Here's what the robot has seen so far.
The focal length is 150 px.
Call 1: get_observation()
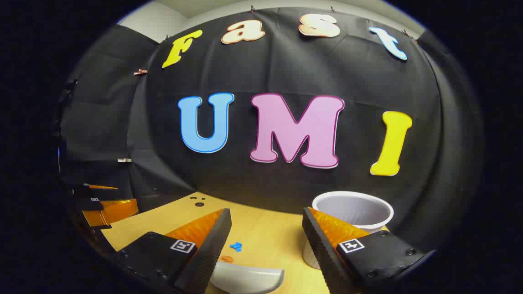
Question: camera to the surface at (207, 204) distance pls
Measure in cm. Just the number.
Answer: 73.0

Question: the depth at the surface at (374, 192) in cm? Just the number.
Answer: 53.3

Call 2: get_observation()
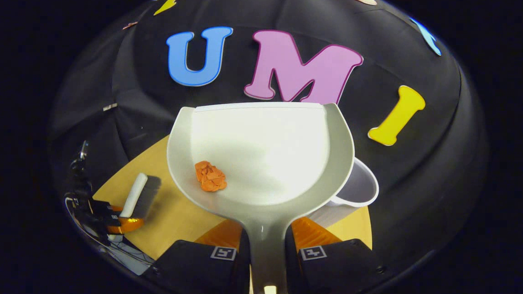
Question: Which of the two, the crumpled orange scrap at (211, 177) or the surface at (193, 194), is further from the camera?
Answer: crumpled orange scrap at (211, 177)

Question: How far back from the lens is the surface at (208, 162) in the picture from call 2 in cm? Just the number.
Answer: 15.7

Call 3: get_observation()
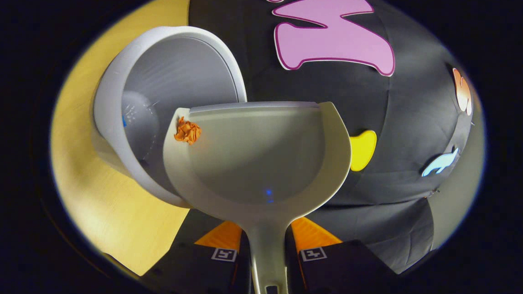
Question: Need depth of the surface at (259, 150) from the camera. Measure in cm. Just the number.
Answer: 16.4

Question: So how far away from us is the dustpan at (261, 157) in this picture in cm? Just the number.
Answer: 16.3

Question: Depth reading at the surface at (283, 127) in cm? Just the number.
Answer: 16.6

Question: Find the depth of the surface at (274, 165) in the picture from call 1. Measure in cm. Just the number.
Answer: 65.1

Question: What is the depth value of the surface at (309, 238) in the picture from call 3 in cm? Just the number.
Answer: 8.4

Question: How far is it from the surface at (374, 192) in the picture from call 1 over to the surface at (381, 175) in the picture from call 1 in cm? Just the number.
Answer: 10.2

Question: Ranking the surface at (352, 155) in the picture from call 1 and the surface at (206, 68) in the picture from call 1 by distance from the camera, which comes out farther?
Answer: surface at (206, 68) in the picture from call 1

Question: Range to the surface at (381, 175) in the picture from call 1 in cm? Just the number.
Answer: 50.5

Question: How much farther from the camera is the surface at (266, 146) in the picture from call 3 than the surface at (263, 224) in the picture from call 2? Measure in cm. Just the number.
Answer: 5.9

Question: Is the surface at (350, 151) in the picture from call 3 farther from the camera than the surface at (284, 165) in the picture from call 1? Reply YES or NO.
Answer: NO

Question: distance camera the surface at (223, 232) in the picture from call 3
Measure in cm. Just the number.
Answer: 9.6

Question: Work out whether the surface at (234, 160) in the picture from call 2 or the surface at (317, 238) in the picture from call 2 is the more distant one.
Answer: surface at (234, 160) in the picture from call 2

